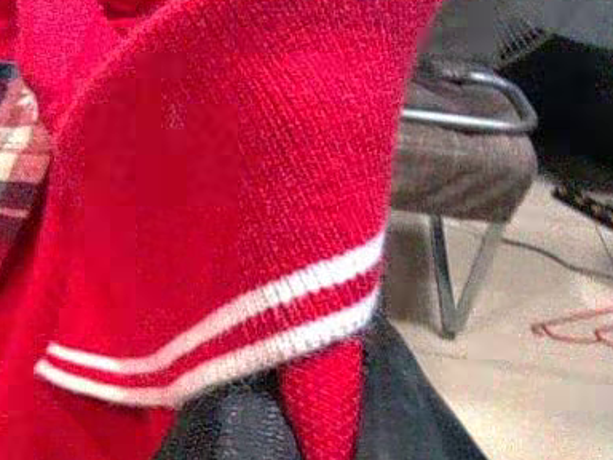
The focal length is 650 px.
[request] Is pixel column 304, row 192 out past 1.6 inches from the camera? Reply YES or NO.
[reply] YES
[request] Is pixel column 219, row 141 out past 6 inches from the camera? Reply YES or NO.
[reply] NO
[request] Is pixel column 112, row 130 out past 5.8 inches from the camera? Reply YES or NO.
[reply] NO
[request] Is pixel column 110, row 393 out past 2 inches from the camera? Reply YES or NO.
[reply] YES
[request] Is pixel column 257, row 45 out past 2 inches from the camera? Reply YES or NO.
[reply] YES
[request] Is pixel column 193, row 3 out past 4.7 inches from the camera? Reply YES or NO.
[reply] NO
